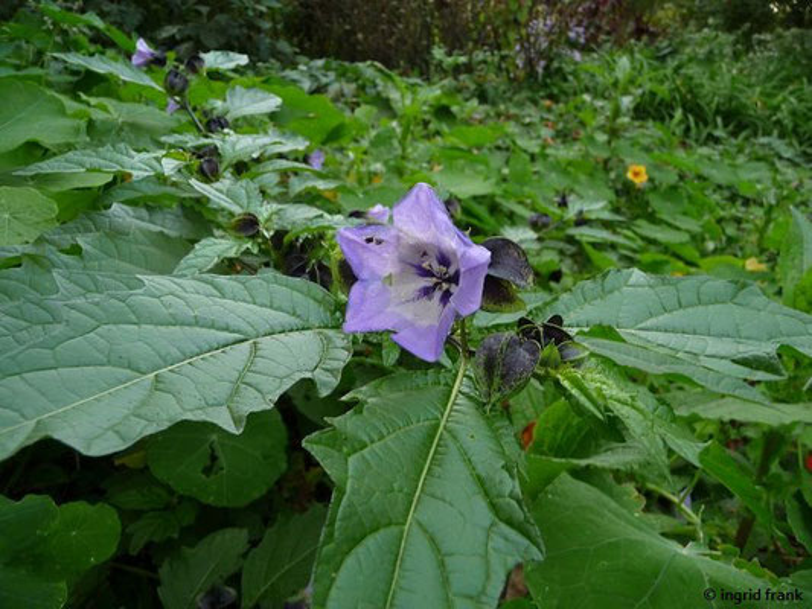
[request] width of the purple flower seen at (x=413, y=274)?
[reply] 38 millimetres.
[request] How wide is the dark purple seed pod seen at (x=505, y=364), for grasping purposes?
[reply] 16 millimetres.
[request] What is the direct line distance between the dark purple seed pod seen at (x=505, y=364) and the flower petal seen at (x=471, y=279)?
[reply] 21 millimetres.
